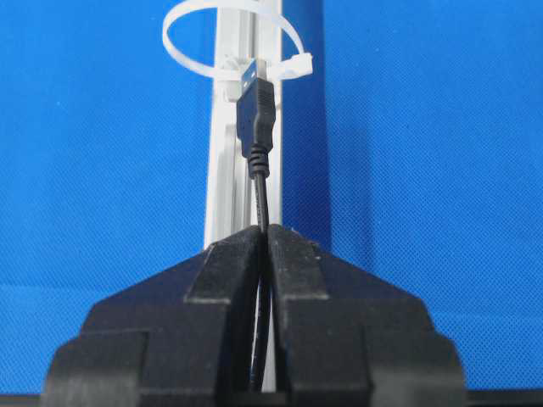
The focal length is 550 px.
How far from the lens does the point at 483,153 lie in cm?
25.8

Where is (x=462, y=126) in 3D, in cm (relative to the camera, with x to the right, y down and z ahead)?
(9.3, -4.0, 26.3)

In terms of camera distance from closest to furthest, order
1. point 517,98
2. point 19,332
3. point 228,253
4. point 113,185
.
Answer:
point 228,253 → point 19,332 → point 113,185 → point 517,98

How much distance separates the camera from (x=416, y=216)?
9.60 inches

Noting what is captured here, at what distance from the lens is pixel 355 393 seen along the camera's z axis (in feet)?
0.243

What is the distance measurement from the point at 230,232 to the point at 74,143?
0.094 m

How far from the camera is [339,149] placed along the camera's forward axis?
0.839 ft

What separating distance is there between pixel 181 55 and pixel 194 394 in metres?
0.168

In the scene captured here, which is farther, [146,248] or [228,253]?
[146,248]

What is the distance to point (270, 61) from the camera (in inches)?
9.25

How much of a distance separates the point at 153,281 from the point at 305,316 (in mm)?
33

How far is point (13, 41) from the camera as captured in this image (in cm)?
27.4

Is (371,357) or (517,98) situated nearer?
(371,357)

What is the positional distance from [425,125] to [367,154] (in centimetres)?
3.3

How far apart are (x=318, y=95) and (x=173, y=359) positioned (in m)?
0.208

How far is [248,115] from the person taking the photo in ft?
0.531

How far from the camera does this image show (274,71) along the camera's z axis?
0.745ft

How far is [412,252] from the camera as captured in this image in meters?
0.237

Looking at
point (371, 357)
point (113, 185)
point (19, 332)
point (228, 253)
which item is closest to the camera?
point (371, 357)

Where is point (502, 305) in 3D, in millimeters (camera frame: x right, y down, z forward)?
(97, 39, 229)

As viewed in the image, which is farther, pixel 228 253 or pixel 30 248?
pixel 30 248

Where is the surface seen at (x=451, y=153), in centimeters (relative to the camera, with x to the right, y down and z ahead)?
(8.6, -2.7, 25.7)

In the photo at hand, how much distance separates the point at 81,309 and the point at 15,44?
0.141 m
